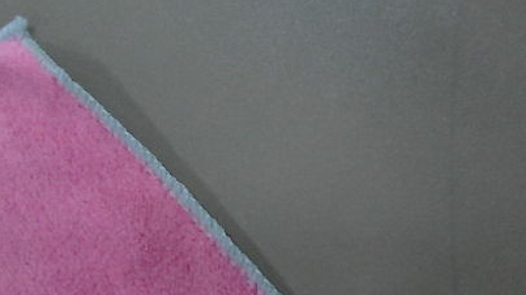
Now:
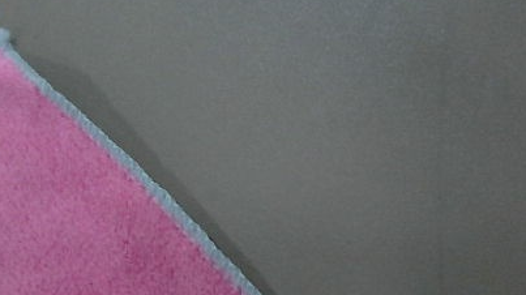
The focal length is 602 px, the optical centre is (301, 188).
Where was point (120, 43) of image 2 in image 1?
[131, 30]
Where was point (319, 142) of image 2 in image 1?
[330, 126]
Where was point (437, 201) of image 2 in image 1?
[450, 183]
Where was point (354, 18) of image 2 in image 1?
[365, 2]
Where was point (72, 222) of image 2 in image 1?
[84, 208]
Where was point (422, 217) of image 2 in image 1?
[434, 199]
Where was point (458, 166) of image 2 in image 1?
[470, 148]
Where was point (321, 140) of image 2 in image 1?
[333, 124]
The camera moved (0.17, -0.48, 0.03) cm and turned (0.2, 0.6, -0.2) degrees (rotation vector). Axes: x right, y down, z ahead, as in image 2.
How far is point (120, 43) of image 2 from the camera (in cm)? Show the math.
Match in image 1: (131, 30)
Lens distortion: small
With the camera's turn undone = (131, 30) rotated by (-0.2, -0.6, 0.2) degrees = (125, 31)
Parallax in y = 31 − 43 = -12 px
Pixels from centre = 31 − 188 = -157 px
Depth = (focal length × move down − pixels from centre × move ahead) / parallax = (602 × (-0.48) − (-157) × 0.03) / (-12) = (-288.96 − (-4.71)) / (-12) = -284.25 / (-12) = 23.7 cm
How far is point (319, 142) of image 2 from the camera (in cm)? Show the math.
Match in image 1: (330, 126)
Lens distortion: small
With the camera's turn undone = (330, 126) rotated by (-0.2, -0.6, 0.2) degrees = (324, 128)
Parallax in y = 128 − 142 = -14 px
Pixels from centre = 128 − 188 = -60 px
Depth = (focal length × move down − pixels from centre × move ahead) / parallax = (602 × (-0.48) − (-60) × 0.03) / (-14) = (-288.96 − (-1.8)) / (-14) = -287.16 / (-14) = 20.5 cm
